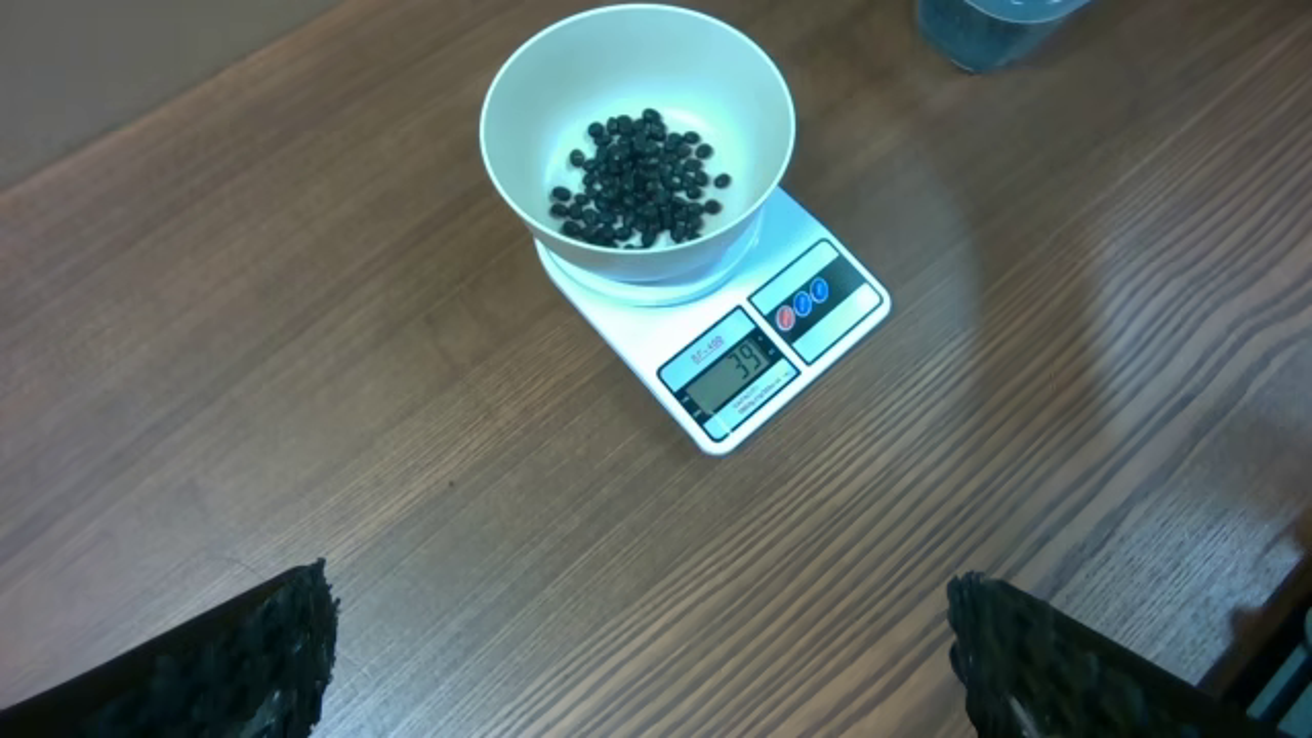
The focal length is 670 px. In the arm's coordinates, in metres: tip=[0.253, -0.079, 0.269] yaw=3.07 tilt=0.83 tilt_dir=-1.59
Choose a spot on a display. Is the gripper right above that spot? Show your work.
Display: at (745, 361)
Spot straight below the gripper: (678, 621)
Offset right in the picture ≈ 0.040 m
Offset up in the picture ≈ 0.144 m
Picture right, in the arm's axes = (cos(yaw), sin(yaw)) = (cos(3.07), sin(3.07)) = (-0.997, 0.072)
Picture up, in the arm's axes = (-sin(yaw), cos(yaw)) = (-0.072, -0.997)
Move = offset right · picture right + offset up · picture up = 0.040 · (-0.997, 0.072) + 0.144 · (-0.072, -0.997) = (-0.050, -0.141) m
Goal = tip + move = (0.253, -0.079) + (-0.050, -0.141) = (0.203, -0.220) m
Distance to move = √((-0.050)² + (-0.141)²) = 0.150 m
Lined up (within 0.02 m)? 0.150 ≥ 0.02, so no
